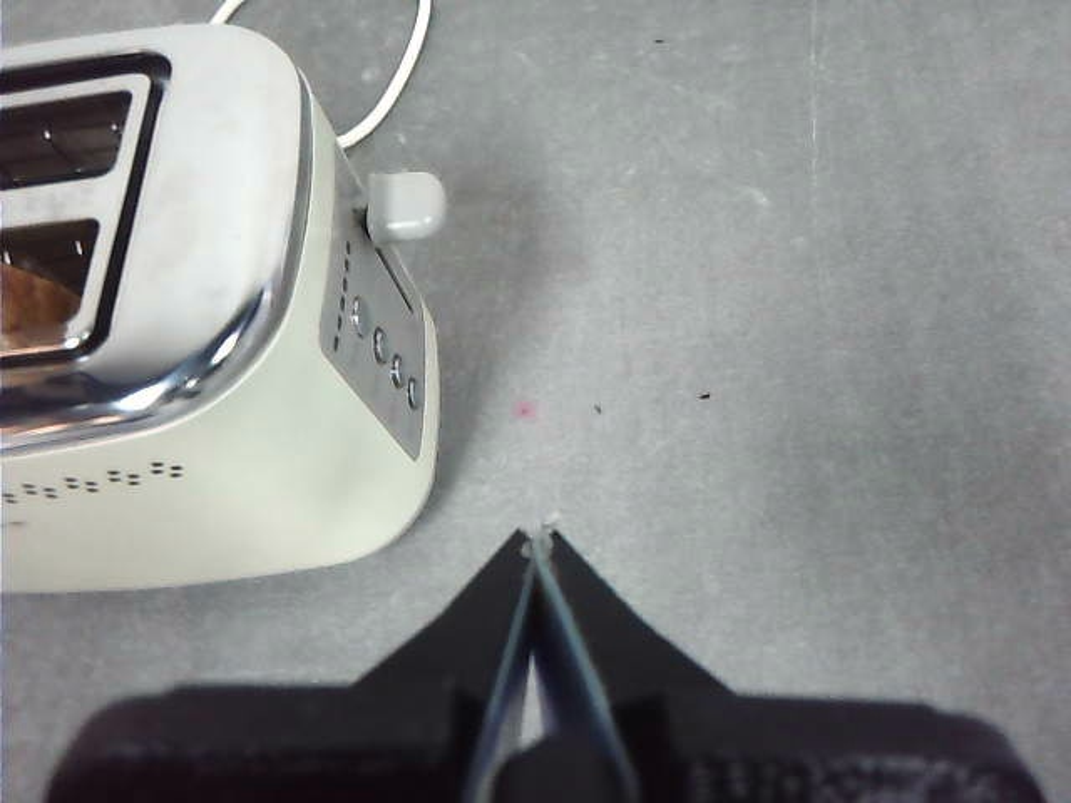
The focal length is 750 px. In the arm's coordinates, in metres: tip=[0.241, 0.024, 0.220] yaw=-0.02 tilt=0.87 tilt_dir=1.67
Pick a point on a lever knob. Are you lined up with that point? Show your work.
Lever knob: at (405, 204)
Going straight down, the gripper lands at: (614, 693)
Gap right in the image: about -0.064 m
Gap up in the image: about 0.152 m
Image right, in the arm's axes = (cos(yaw), sin(yaw)) = (cos(-0.02), sin(-0.02)) = (1.000, -0.020)
Image up, in the arm's axes = (-sin(yaw), cos(yaw)) = (0.020, 1.000)
Move = gap right * image right + gap up * image up = -0.064 * (1.000, -0.020) + 0.152 * (0.020, 1.000) = (-0.061, 0.153) m
Target = tip + move = (0.241, 0.024) + (-0.061, 0.153) = (0.180, 0.177) m
Length of the move = sqrt((-0.061)^2 + 0.153^2) = 0.165 m
Lined up (within 0.02 m)? 0.165 >= 0.02, so no
